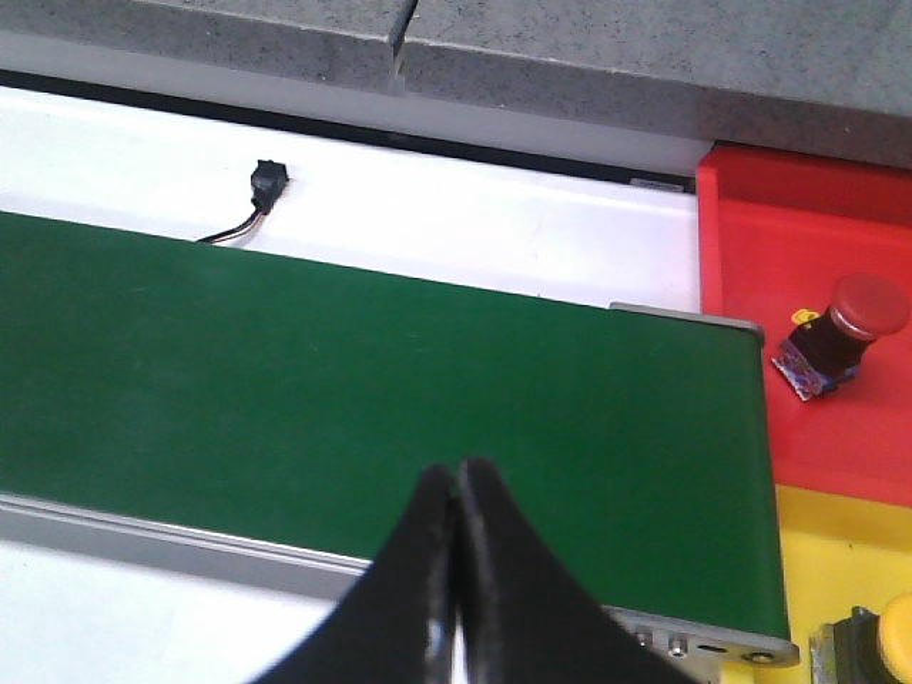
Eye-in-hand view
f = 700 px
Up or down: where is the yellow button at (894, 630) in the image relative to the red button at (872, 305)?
down
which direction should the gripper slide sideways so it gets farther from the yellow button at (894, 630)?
left
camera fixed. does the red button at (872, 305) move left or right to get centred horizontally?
left
